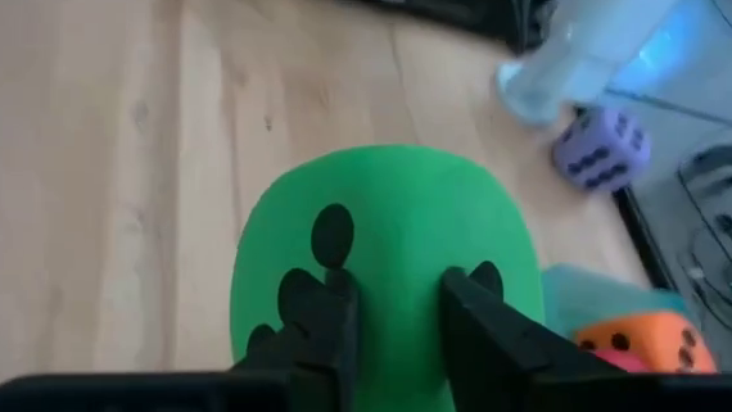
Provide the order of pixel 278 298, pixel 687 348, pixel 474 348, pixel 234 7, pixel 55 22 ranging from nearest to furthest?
pixel 474 348, pixel 278 298, pixel 55 22, pixel 687 348, pixel 234 7

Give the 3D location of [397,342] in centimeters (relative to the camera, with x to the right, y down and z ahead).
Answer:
(0.7, 3.0, 9.1)

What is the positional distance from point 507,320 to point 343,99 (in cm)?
38.3

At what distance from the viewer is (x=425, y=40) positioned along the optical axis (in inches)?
21.30

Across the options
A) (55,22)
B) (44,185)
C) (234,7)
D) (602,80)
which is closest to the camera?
(44,185)

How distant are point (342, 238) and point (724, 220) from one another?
9.983 feet

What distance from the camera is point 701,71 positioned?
3176 mm

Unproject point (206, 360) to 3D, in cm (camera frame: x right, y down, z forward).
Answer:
(-10.7, 10.3, 27.1)

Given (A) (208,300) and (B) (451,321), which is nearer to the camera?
(B) (451,321)

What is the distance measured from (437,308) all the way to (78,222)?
0.275 m

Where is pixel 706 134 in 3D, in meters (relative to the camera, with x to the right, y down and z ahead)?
(2.252, -0.475, 2.805)

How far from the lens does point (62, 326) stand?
0.799ft

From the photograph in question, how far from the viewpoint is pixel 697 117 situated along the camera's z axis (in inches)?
112.69

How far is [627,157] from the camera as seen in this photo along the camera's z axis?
482 millimetres

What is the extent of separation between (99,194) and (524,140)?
473 mm

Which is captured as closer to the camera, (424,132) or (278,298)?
(278,298)

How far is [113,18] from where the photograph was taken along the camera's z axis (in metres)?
0.352

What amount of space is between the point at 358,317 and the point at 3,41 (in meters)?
0.373

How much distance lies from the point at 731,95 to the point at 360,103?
3.963 meters

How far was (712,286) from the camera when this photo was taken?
204.9cm

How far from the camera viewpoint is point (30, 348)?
23.2cm

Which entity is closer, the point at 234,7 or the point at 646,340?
the point at 646,340

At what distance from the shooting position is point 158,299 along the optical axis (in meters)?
0.274
